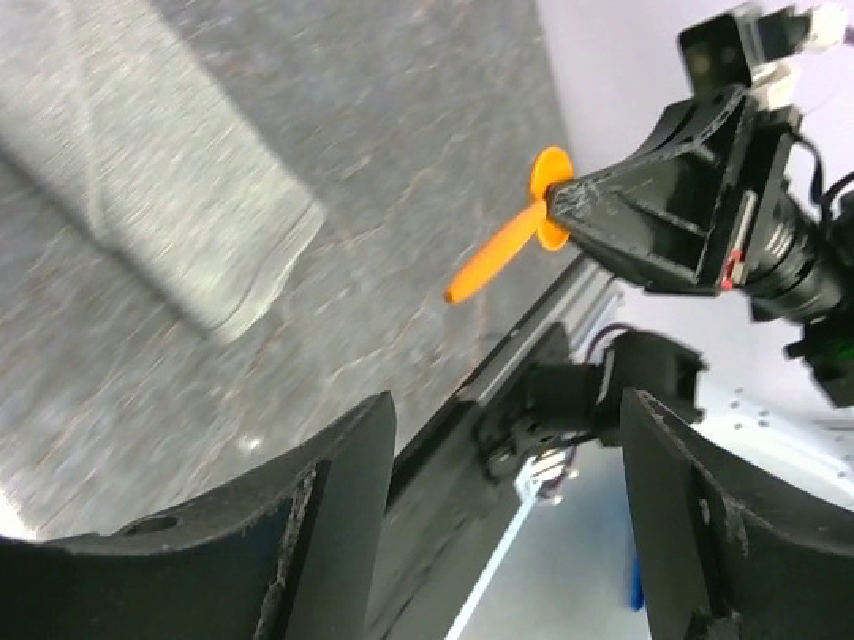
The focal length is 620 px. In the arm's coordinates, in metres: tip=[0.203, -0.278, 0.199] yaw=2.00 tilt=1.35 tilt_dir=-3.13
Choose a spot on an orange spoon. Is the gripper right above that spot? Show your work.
Orange spoon: at (552, 169)
Going straight down, the gripper lands at: (83, 431)
Offset right in the picture ≈ 0.084 m
Offset up in the picture ≈ 0.107 m
Picture right, in the arm's axes = (cos(yaw), sin(yaw)) = (cos(2.00), sin(2.00)) = (-0.416, 0.909)
Picture up, in the arm's axes = (-sin(yaw), cos(yaw)) = (-0.909, -0.416)
Move = offset right × picture right + offset up × picture up = 0.084 × (-0.416, 0.909) + 0.107 × (-0.909, -0.416) = (-0.132, 0.032) m
Goal = tip + move = (0.203, -0.278) + (-0.132, 0.032) = (0.071, -0.246) m
Length of the move = √((-0.132)² + 0.032²) = 0.136 m
Lined up (within 0.02 m)? 0.136 ≥ 0.02, so no
